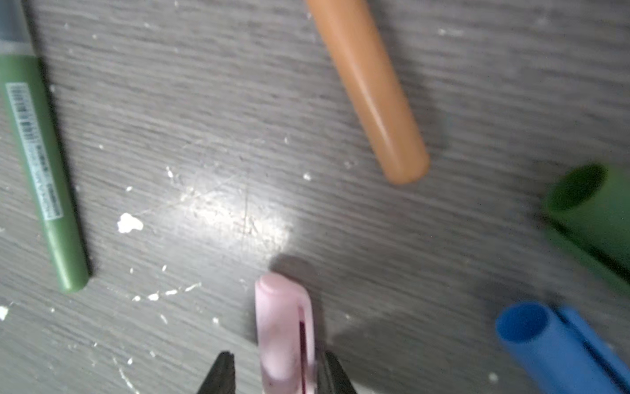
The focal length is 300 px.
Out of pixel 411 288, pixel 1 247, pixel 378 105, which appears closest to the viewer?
pixel 378 105

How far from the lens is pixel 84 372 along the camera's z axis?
0.425ft

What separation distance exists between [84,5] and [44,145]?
0.146 ft

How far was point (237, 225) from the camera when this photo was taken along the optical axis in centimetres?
9.2

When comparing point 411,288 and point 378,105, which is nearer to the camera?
point 378,105

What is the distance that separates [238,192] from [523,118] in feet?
0.239

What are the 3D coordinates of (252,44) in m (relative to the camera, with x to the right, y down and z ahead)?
(-0.017, -0.037, 0.076)

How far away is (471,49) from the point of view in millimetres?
70

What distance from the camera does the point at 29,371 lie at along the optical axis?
140 millimetres

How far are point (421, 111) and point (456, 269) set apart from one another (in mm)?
40

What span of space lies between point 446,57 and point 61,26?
111 millimetres

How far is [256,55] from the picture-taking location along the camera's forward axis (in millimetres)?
77

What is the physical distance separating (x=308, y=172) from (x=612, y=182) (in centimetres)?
6.1

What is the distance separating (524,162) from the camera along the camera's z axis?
0.074 m

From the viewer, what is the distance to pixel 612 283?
7.4 cm

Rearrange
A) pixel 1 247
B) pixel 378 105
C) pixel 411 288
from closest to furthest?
pixel 378 105 → pixel 411 288 → pixel 1 247

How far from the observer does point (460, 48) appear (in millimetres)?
70

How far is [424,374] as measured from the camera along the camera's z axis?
0.311 feet

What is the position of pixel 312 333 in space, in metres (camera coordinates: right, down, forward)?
(-0.002, 0.041, 0.096)

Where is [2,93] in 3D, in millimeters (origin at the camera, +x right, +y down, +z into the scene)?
(-98, -31, 81)

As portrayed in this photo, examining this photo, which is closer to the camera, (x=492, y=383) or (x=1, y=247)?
(x=492, y=383)

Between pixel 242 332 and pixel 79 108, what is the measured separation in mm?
91

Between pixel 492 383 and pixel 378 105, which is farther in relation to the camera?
pixel 492 383
